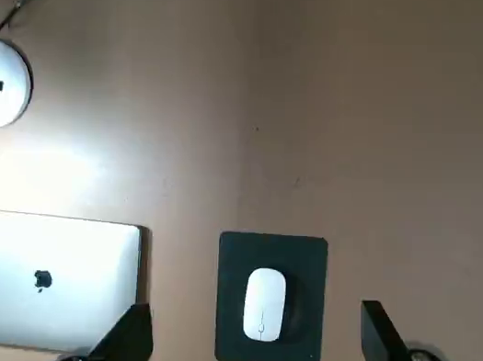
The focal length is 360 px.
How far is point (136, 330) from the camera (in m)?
0.124
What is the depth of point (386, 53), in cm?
51.3
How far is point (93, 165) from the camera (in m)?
0.556
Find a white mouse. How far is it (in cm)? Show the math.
Pixel: (266, 285)
Opposite edges: (259, 339), (269, 268)
Span in the image = √((269 − 259)² + (339 − 268)²) = 72 px
Actual span ≈ 10.1 cm
Depth = focal length × actual span ÷ span in the image = 360 × 10.1 ÷ 72 = 50.5 cm
